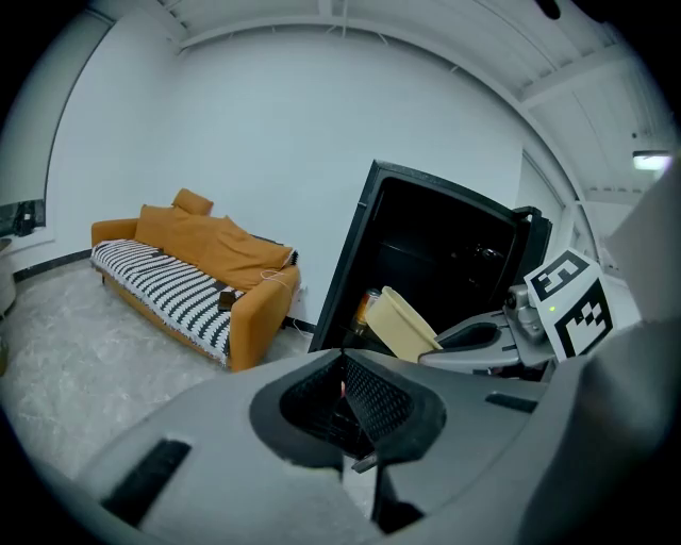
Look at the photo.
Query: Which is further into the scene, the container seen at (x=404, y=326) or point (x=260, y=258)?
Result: Point (x=260, y=258) sits farther back.
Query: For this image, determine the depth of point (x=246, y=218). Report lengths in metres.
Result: Depth: 1.016 metres.
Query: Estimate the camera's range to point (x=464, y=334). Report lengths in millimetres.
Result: Looks like 153 millimetres.
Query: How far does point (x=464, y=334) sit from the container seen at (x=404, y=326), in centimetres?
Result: approx 7.5 centimetres
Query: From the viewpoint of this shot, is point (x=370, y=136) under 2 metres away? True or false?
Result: True
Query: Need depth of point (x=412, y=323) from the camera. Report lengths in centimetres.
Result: Point (x=412, y=323) sits about 16.3 centimetres away.
